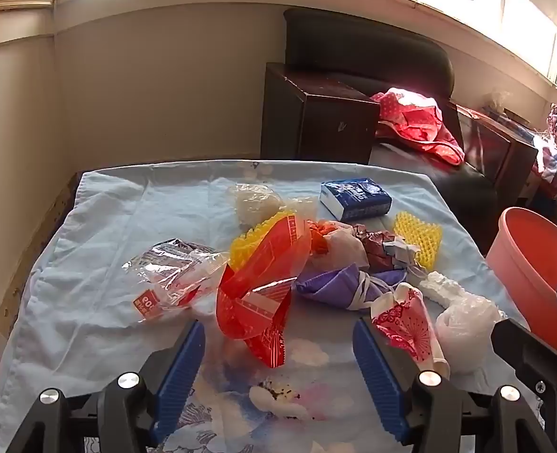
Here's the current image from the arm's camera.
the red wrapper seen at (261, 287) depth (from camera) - 6.5 inches
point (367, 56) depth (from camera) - 39.5 inches
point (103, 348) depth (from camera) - 7.2 inches
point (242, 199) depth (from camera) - 11.8 inches
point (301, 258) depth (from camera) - 7.1 inches
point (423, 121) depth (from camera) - 36.5 inches
